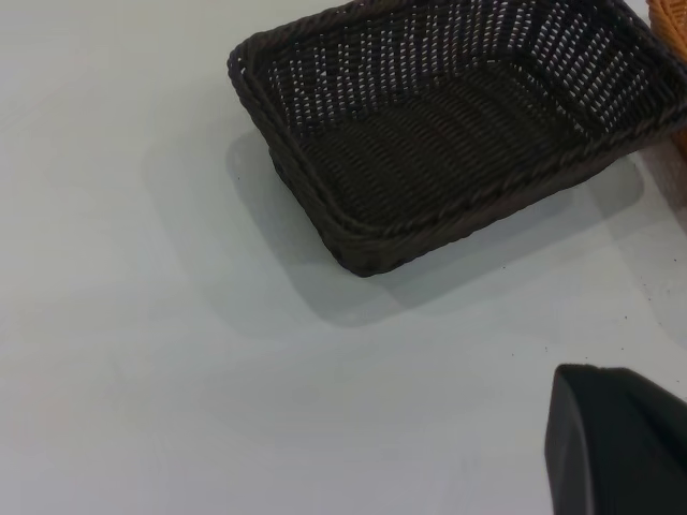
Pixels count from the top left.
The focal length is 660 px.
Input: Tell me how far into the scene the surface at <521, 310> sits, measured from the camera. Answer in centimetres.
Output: 45.7 centimetres
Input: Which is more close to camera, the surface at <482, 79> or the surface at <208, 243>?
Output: the surface at <208, 243>
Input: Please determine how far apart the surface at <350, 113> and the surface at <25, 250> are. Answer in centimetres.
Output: 26.0 centimetres
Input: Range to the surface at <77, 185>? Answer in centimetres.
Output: 49.4 centimetres
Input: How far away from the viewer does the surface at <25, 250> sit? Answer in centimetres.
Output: 45.8 centimetres
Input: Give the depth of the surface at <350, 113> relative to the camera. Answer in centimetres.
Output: 52.8 centimetres
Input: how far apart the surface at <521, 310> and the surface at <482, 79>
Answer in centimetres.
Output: 21.3 centimetres
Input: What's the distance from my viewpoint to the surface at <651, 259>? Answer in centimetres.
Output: 48.5 centimetres
